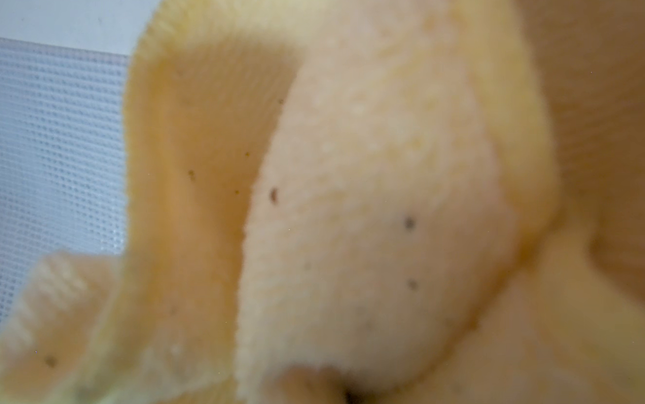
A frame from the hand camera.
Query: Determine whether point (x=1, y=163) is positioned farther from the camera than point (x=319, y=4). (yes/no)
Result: Yes
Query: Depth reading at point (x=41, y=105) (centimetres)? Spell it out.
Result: Twelve centimetres
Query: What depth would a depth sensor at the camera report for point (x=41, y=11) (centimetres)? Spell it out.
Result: Eleven centimetres
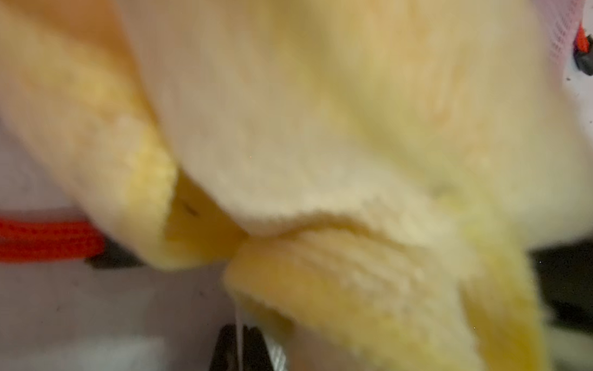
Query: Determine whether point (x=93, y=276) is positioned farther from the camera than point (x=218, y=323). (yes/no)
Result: No
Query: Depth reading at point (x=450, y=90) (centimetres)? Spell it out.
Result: Five centimetres
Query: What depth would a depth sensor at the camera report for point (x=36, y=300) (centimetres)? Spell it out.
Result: Seven centimetres
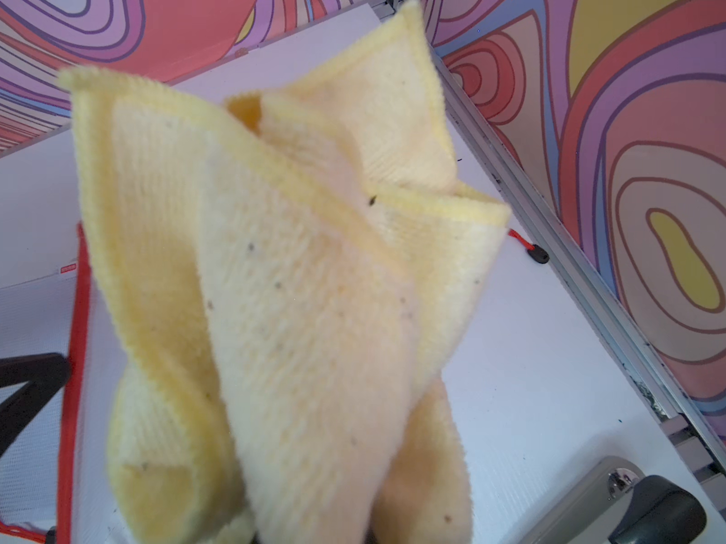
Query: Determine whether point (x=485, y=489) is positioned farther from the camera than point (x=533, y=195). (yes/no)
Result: No
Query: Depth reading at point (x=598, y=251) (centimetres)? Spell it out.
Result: Thirty-nine centimetres
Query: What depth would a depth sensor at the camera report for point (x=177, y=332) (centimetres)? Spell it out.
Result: Seven centimetres
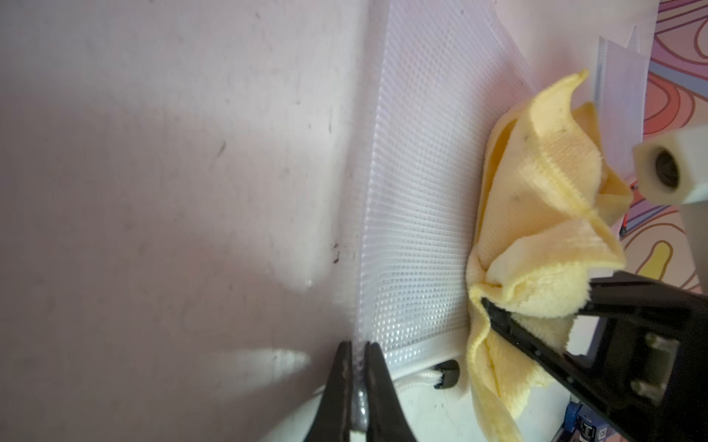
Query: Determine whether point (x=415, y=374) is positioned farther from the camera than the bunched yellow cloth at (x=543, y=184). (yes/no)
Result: Yes
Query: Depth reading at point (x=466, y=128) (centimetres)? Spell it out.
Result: Twelve centimetres
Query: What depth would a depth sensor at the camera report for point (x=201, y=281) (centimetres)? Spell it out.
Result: Six centimetres
